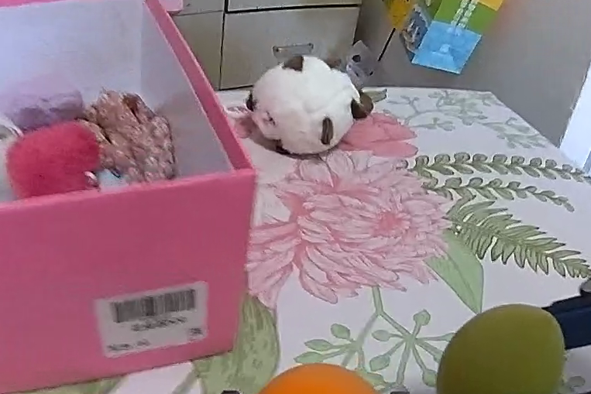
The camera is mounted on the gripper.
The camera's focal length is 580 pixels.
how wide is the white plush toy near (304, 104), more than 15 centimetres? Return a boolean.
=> false
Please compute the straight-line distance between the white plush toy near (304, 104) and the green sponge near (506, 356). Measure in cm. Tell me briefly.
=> Estimated: 28.1 centimetres.
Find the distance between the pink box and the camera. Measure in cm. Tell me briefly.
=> It's about 20.9 centimetres away.
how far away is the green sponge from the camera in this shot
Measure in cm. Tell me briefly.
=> I'd say 17.6 centimetres.
